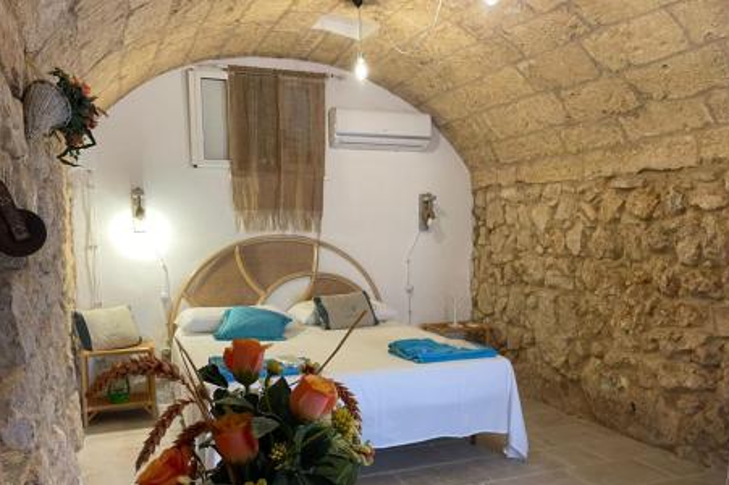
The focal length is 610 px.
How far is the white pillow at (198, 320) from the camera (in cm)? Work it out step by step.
Edge pixels: (174, 321), (222, 318)
Real span ≈ 34.3 cm
Apparent span = √((222 - 174)² + (321 - 318)²) = 48 px
Distance = focal length · real span / apparent span = 610 · 34.3 / 48 = 435.9 cm
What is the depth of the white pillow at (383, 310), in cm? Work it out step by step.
Edge pixels: (370, 299), (395, 319)
Real span ≈ 25.9 cm
Apparent span = √((395 - 370)² + (319 - 299)²) = 32 px
Distance = focal length · real span / apparent span = 610 · 25.9 / 32 = 493.7 cm
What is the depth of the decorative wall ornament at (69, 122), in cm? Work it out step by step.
Edge pixels: (25, 87), (96, 142)
Real span ≈ 28.9 cm
Apparent span = √((96 - 25)² + (142 - 87)²) = 90 px
Distance = focal length · real span / apparent span = 610 · 28.9 / 90 = 195.9 cm
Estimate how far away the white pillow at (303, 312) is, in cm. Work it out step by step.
Edge pixels: (287, 312), (318, 312)
Real span ≈ 24.0 cm
Apparent span = 318 - 287 = 31 px
Distance = focal length · real span / apparent span = 610 · 24.0 / 31 = 472.3 cm
